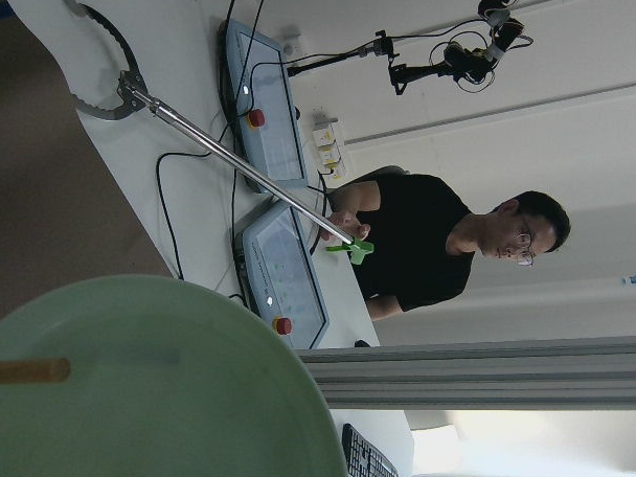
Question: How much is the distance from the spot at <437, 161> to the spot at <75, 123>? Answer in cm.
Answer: My estimate is 225.7 cm.

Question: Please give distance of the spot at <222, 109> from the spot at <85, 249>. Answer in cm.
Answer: It's about 48.3 cm.

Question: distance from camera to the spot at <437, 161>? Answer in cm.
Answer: I'd say 248.1 cm.

